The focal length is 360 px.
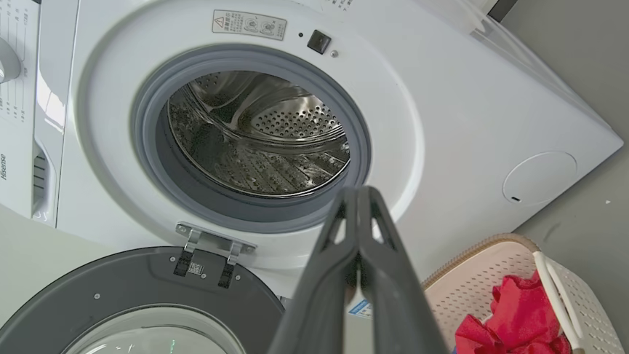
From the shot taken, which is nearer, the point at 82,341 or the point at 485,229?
the point at 82,341

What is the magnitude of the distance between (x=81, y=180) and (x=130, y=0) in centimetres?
30.8

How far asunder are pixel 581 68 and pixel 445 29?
444 millimetres

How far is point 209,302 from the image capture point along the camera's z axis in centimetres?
61.9

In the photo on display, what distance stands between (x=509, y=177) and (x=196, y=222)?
527 mm

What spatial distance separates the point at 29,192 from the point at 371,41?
582 mm

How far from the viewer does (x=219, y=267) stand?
0.649 meters

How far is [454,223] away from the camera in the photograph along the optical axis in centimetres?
59.5

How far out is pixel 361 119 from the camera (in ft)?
1.628

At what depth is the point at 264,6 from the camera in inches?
15.73

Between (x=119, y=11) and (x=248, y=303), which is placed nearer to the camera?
(x=119, y=11)

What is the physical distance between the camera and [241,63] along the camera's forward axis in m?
0.448

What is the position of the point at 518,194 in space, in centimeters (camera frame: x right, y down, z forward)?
(32.6, 2.9, 54.8)

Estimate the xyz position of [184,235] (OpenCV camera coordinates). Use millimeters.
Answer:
(-232, 105, 666)

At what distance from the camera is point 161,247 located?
0.634 m

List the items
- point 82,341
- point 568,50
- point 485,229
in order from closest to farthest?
point 82,341
point 485,229
point 568,50

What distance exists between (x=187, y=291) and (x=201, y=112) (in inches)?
18.00

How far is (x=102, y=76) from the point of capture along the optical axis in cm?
46.7

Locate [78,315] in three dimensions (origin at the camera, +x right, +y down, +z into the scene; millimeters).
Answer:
(-343, 201, 549)

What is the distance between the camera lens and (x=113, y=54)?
44.7 cm

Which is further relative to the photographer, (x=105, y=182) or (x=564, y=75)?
(x=564, y=75)

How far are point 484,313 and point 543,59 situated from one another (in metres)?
0.552

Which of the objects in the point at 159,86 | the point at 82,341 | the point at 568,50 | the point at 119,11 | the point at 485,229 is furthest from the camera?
the point at 568,50
